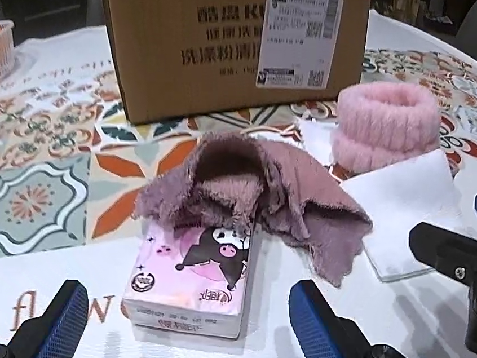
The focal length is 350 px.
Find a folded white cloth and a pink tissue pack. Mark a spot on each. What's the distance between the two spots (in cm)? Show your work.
Folded white cloth: pixel (406, 212), depth ≈ 19.2 cm
Pink tissue pack: pixel (192, 279), depth ≈ 14.6 cm
Difference across the image ≈ 14.2 cm
Depth difference = 19.2 − 14.6 = 4.6 cm
Distance = √(difference across the image² + depth difference²) = √(14.2² + 4.6²) = 14.9 cm
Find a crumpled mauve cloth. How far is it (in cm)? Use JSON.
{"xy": [277, 195], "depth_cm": 18.4}
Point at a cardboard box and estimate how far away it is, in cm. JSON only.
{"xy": [232, 32], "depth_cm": 25.5}
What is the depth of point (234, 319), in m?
0.136
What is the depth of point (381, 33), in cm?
52.5
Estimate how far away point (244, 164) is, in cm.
17.3
